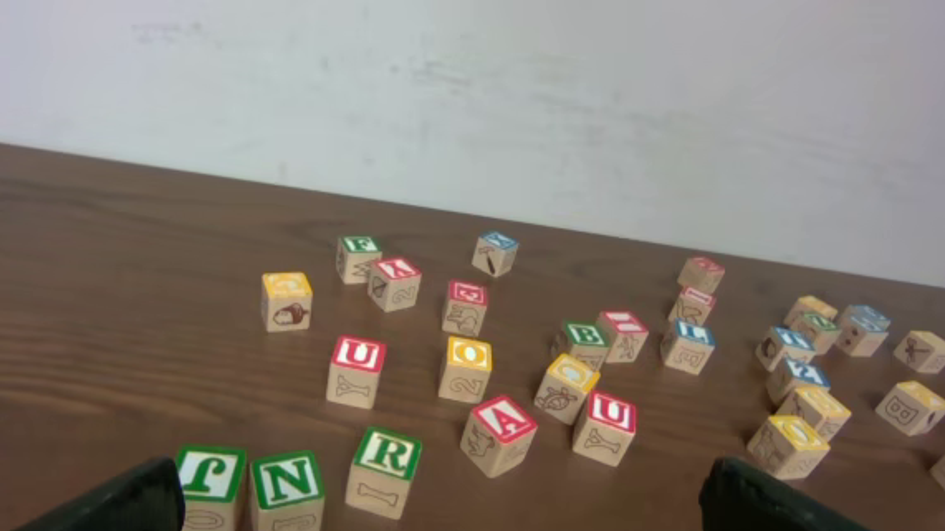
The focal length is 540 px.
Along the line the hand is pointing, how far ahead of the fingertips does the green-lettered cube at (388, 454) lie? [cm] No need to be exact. Roughly 14cm.
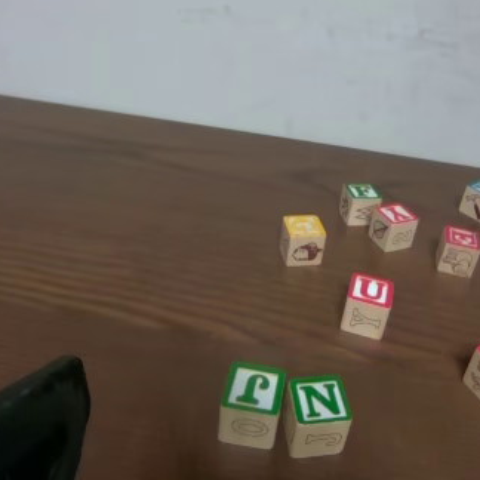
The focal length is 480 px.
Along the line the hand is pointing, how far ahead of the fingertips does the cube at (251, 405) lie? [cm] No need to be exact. Roughly 11cm.
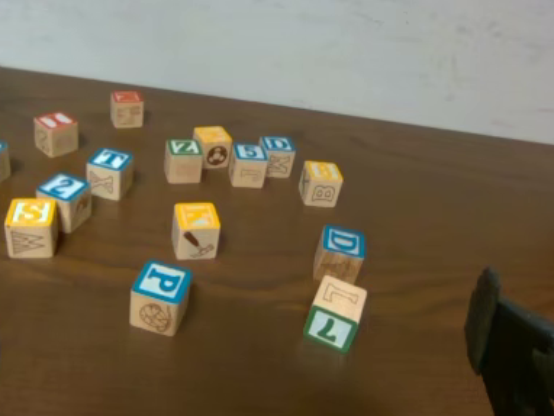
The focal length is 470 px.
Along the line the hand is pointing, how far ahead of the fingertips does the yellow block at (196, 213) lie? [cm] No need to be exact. Roughly 23cm.
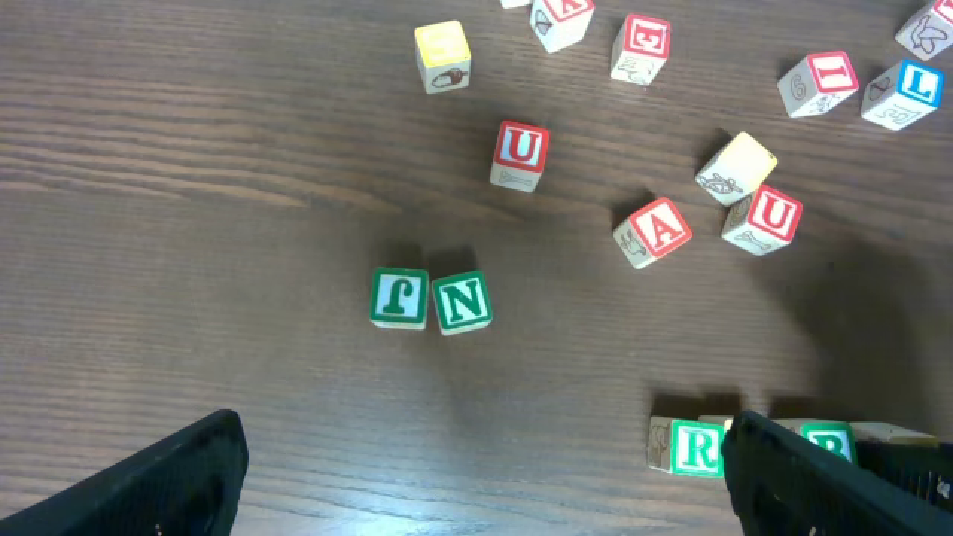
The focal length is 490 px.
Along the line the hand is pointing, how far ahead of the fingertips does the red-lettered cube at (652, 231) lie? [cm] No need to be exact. Roughly 20cm.
